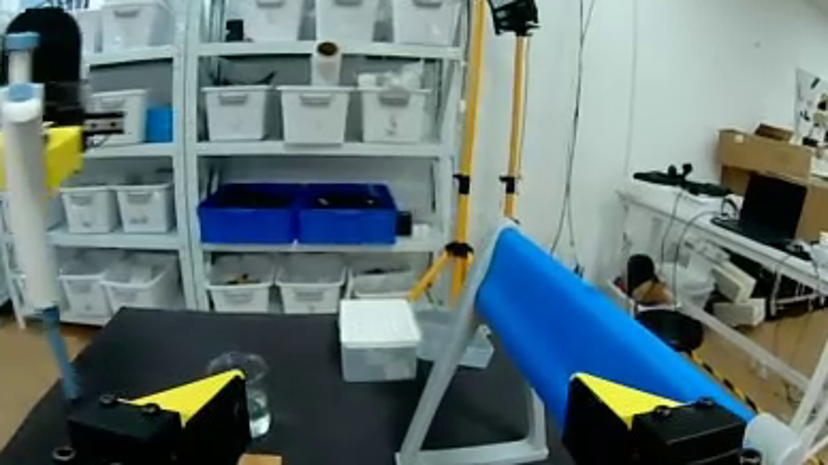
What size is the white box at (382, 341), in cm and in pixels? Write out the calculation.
Physical size ~ 10.3 cm
Edge pixels: (340, 341), (419, 341)
Size in pixels = 419 - 340 = 79 px
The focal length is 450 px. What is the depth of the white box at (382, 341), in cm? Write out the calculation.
Distance = focal length * physical size / size in pixels = 450 * 10.3 / 79 = 58.7 cm
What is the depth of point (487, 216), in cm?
250.9
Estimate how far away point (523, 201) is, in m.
2.555
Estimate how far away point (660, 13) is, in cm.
241.5
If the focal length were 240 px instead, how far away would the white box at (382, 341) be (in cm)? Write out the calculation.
Distance = focal length * physical size / size in pixels = 240 * 10.3 / 79 = 31.3 cm
